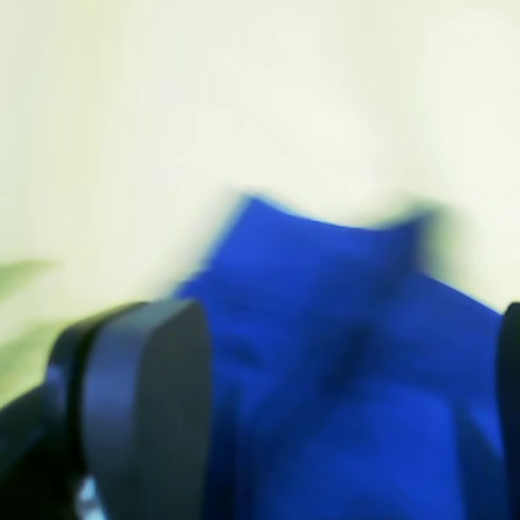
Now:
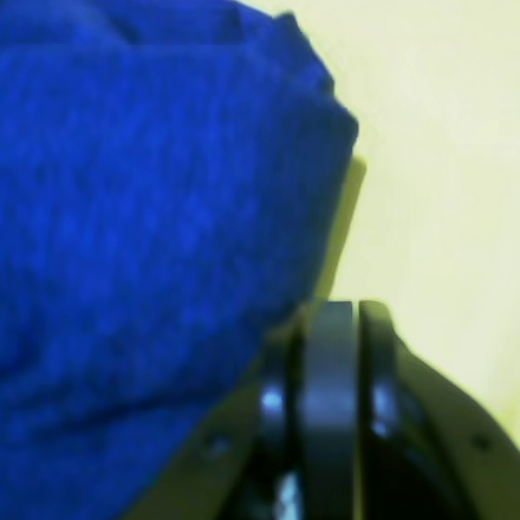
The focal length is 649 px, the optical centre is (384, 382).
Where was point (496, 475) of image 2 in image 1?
on the gripper
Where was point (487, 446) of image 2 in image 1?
on the gripper
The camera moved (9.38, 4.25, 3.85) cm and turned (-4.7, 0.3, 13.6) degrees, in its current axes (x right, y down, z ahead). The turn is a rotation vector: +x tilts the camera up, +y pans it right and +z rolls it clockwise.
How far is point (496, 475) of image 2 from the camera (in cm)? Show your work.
In image 1: it moves with the camera, so can't triangulate
Depth ≈ 8.0 cm
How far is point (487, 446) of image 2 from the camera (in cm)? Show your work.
In image 1: it moves with the camera, so can't triangulate
Depth ≈ 8.7 cm
